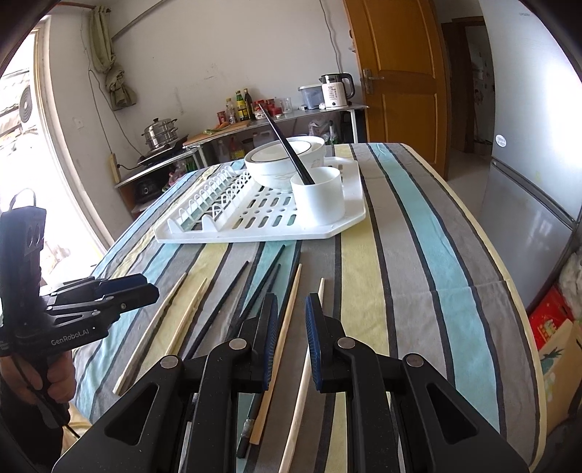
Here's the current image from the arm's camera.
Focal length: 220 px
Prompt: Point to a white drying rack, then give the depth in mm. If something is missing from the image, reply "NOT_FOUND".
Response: (327,229), 287 millimetres

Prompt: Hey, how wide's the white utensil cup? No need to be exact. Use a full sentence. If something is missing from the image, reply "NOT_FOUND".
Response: The white utensil cup is roughly 65 millimetres across.

